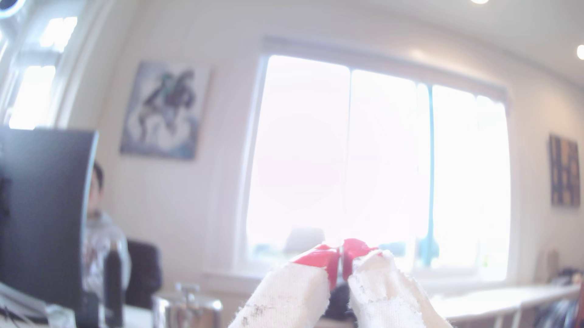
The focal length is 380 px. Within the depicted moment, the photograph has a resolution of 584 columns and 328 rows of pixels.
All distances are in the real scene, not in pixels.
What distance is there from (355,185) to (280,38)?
657mm

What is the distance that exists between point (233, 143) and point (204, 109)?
0.547 feet

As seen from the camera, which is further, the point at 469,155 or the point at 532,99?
the point at 532,99

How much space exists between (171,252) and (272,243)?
35.5 centimetres

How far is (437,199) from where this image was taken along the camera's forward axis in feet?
4.69

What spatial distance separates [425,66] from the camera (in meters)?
1.53

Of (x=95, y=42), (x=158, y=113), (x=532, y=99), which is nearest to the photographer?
(x=95, y=42)

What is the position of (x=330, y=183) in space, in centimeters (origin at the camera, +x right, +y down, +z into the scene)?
(8.4, 4.2, 136.1)

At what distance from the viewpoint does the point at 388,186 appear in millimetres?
1402

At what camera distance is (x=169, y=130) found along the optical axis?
1266 mm

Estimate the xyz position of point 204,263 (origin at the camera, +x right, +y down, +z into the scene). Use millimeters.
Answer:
(-344, 311, 1193)

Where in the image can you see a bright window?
(379,164)

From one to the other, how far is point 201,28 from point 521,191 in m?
1.60

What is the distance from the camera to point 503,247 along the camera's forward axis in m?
1.44

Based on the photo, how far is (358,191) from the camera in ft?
4.51

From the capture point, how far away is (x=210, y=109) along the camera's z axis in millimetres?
1312

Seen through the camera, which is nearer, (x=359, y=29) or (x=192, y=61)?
(x=192, y=61)

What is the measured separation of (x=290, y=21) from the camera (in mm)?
1458
